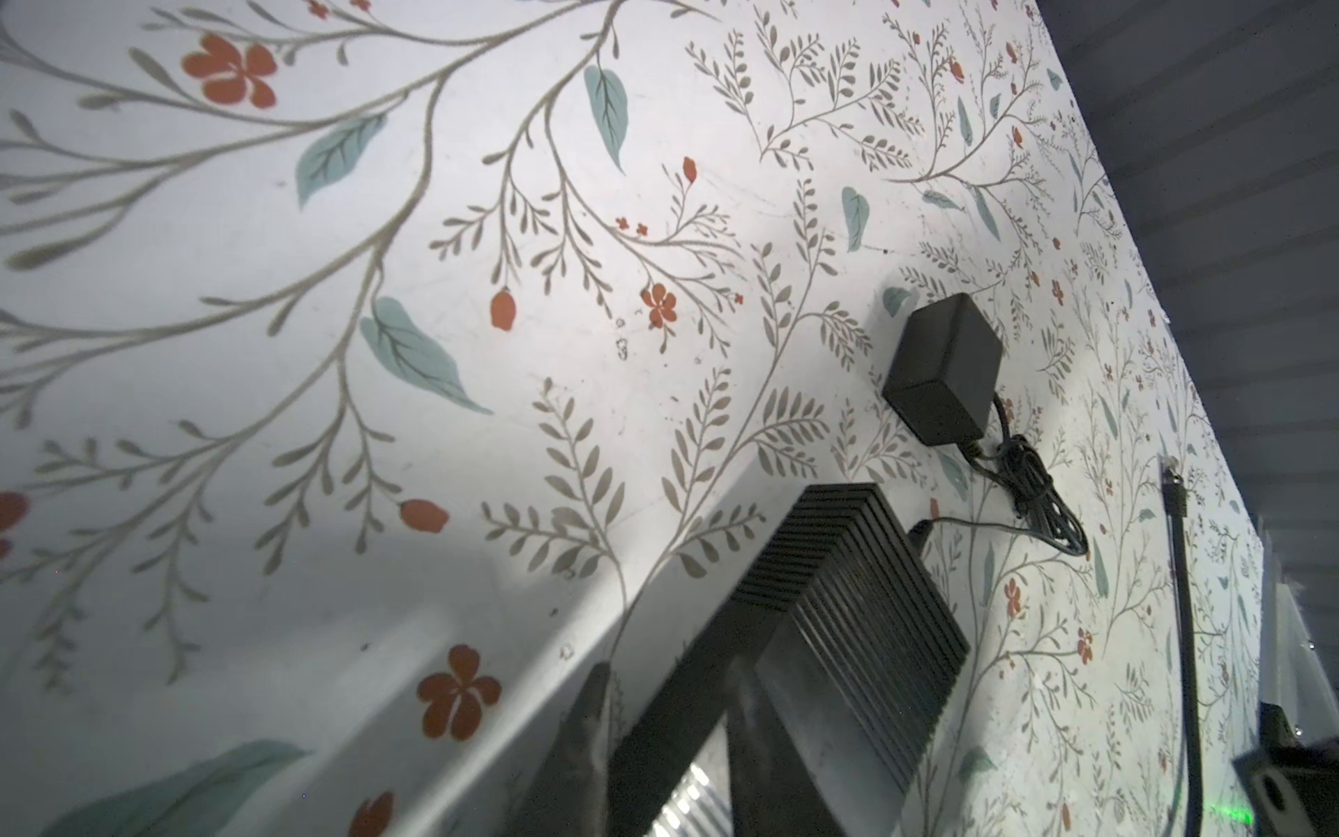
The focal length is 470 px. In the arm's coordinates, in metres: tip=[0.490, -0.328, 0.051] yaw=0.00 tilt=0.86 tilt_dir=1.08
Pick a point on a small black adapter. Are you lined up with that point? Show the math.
Small black adapter: at (950, 350)
Going straight down, the gripper lands at: (608, 661)
Offset right in the picture ≈ 0.130 m
Offset up in the picture ≈ 0.096 m
Picture right, in the arm's axes = (cos(yaw), sin(yaw)) = (cos(0.00), sin(0.00)) = (1.000, 0.000)
Picture up, in the arm's axes = (-sin(yaw), cos(yaw)) = (0.000, 1.000)
Move = offset right * picture right + offset up * picture up = 0.130 * (1.000, 0.000) + 0.096 * (0.000, 1.000) = (0.130, 0.096) m
Goal = tip + move = (0.490, -0.328) + (0.130, 0.096) = (0.620, -0.232) m
Length of the move = sqrt(0.130^2 + 0.096^2) = 0.162 m
Lined up (within 0.02 m)? 0.162 >= 0.02, so no
